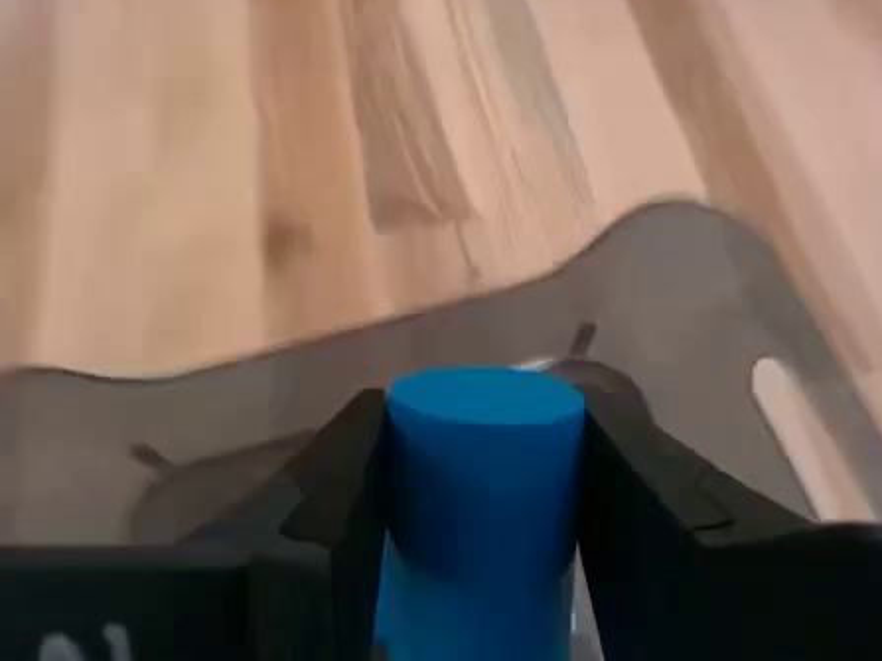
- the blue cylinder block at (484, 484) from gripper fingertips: 2.4 cm
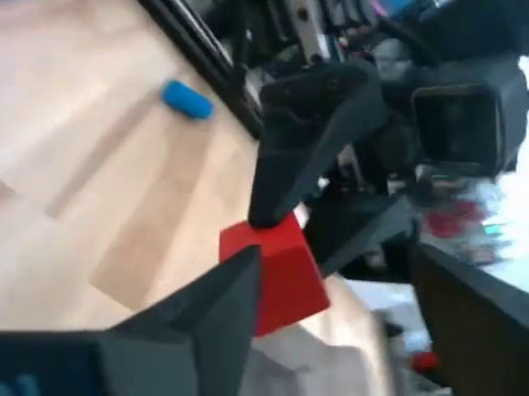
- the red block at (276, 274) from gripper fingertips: 2.0 cm
